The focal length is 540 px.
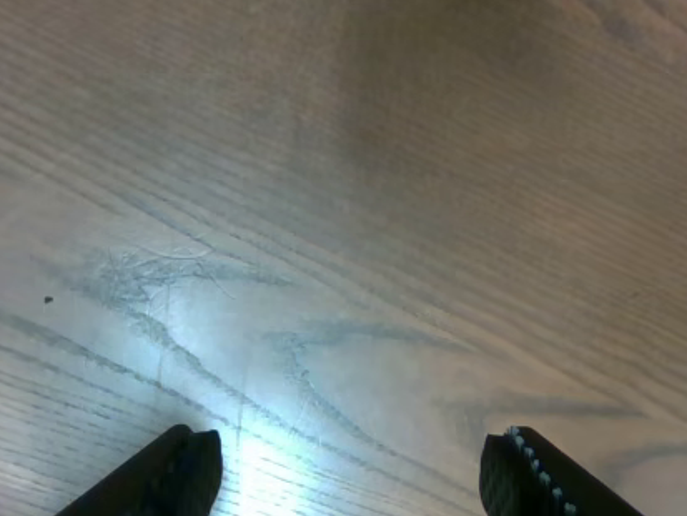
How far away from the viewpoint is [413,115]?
0.273 metres

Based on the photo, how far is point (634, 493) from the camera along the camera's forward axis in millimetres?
322

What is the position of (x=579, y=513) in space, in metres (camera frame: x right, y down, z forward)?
(0.029, 0.031, 0.065)

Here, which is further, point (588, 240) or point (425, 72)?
point (588, 240)

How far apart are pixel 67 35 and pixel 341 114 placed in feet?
0.436

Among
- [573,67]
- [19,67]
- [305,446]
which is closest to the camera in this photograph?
[19,67]

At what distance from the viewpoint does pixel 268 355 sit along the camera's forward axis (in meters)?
0.288

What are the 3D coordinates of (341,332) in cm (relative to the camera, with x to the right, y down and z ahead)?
(-0.1, 4.0, 28.9)

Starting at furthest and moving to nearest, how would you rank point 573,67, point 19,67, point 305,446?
1. point 305,446
2. point 573,67
3. point 19,67

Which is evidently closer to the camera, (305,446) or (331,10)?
(331,10)

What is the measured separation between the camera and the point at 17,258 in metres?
0.269

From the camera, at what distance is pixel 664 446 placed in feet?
1.042

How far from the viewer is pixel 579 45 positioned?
0.275 metres

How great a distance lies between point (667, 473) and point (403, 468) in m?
0.165

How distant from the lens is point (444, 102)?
274mm

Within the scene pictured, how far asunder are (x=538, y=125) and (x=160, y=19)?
19.4 centimetres

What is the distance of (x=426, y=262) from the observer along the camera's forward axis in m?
0.287

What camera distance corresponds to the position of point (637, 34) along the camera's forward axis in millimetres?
276

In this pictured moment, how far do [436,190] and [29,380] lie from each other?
0.233m

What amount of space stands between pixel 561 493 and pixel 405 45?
0.787ft

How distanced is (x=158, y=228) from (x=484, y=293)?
6.84 inches

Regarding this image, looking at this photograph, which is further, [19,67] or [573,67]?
[573,67]

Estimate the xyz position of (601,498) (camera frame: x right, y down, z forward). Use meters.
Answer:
(0.033, 0.031, 0.068)
